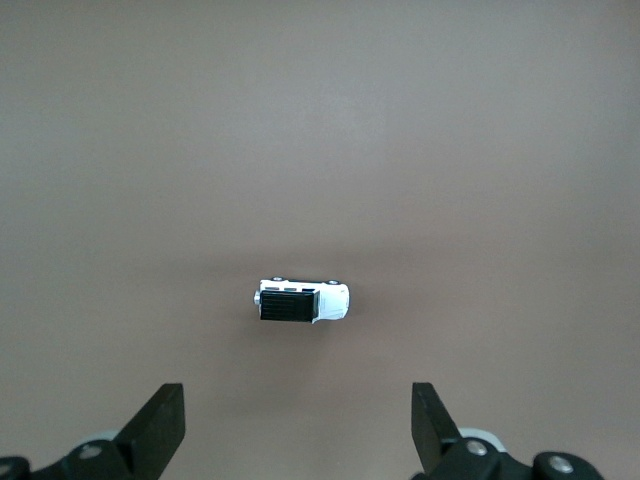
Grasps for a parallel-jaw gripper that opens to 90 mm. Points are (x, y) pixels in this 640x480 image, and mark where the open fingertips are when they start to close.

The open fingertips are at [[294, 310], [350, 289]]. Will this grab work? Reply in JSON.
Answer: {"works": false, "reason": "finger_hits_object"}

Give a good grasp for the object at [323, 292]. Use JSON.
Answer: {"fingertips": [[302, 328], [306, 269]]}

